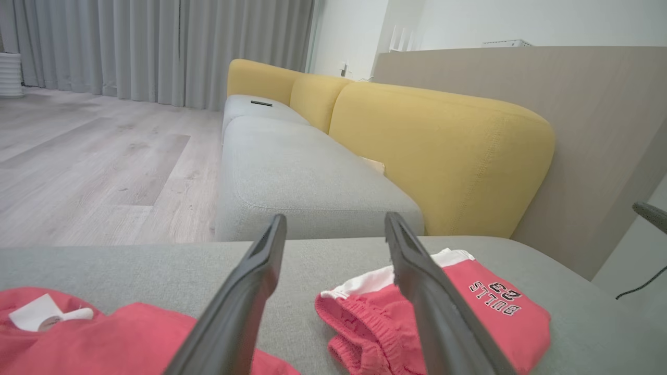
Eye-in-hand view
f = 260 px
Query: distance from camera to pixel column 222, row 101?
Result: 10.8 feet
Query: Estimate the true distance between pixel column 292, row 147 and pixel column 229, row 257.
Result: 2.1 feet
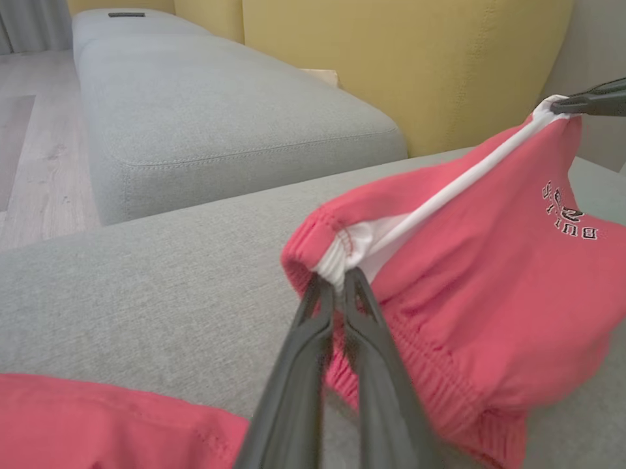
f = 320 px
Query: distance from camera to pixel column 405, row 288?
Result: 0.4 feet
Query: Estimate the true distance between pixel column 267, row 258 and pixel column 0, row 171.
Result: 4.3 feet
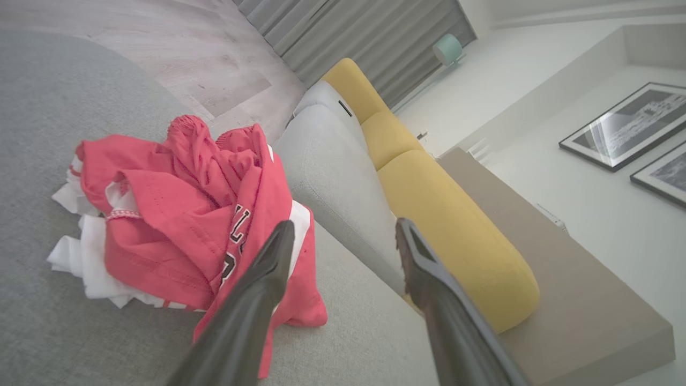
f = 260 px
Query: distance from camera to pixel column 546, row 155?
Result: 5.5 feet
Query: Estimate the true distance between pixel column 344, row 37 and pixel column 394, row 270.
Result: 11.1 feet
